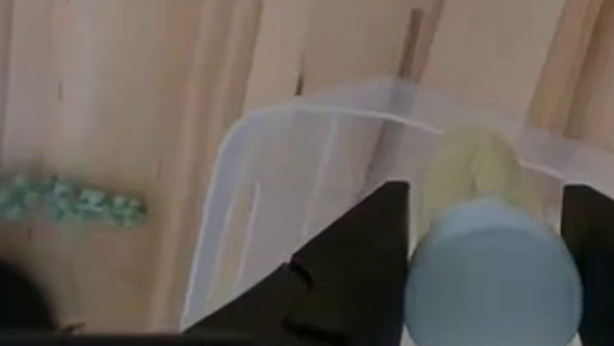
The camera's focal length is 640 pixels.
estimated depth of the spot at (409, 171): 26.1 centimeters
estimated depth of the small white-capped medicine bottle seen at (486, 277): 9.2 centimeters
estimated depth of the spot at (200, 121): 29.0 centimeters
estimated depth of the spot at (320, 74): 26.2 centimeters
